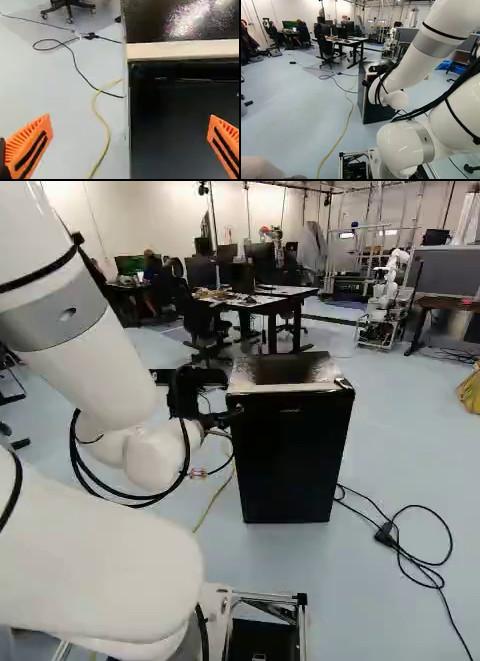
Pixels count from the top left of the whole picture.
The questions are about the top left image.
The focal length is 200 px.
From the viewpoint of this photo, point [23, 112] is 50 inches away.
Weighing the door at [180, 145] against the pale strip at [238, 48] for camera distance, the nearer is the pale strip.
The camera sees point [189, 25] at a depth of 16 inches.
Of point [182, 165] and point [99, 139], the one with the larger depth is point [99, 139].
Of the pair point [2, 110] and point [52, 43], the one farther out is point [52, 43].
